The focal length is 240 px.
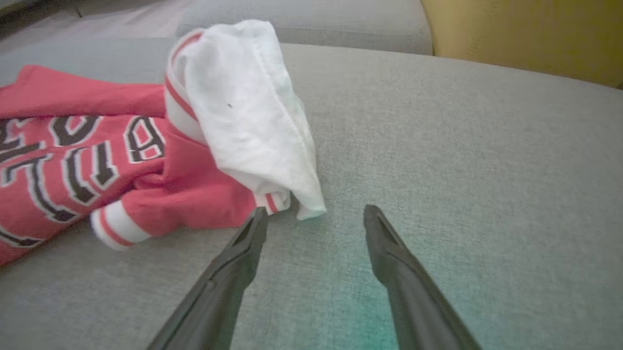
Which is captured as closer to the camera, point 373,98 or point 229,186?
point 229,186

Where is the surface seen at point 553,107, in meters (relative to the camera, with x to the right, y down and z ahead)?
(0.238, -0.086, 0.225)

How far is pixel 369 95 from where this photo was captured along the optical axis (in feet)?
0.729

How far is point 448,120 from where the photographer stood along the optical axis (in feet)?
0.662

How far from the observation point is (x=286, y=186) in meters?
0.123

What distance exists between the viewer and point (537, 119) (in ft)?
0.689

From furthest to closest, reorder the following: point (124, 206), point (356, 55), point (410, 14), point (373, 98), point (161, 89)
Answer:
point (410, 14) → point (356, 55) → point (373, 98) → point (161, 89) → point (124, 206)

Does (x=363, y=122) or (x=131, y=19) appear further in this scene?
(x=131, y=19)

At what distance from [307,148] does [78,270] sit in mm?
151

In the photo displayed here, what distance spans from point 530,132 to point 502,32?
0.292 meters

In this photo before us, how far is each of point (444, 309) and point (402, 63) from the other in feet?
0.941

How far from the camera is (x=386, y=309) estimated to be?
121 mm

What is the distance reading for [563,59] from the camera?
0.366m

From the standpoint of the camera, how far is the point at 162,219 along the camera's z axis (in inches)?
4.82

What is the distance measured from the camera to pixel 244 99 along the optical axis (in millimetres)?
130

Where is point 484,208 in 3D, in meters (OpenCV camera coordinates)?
(0.111, 0.009, 0.152)

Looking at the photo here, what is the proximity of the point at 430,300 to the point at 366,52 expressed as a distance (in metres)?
0.306

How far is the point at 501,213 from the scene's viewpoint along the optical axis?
15.0 cm

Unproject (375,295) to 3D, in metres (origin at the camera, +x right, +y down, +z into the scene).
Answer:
(0.033, 0.053, 0.125)

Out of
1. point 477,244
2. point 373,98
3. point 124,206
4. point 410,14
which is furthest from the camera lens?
point 410,14

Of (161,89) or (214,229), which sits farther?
(161,89)

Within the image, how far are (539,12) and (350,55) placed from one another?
1.024ft

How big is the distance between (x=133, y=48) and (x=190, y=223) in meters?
0.319
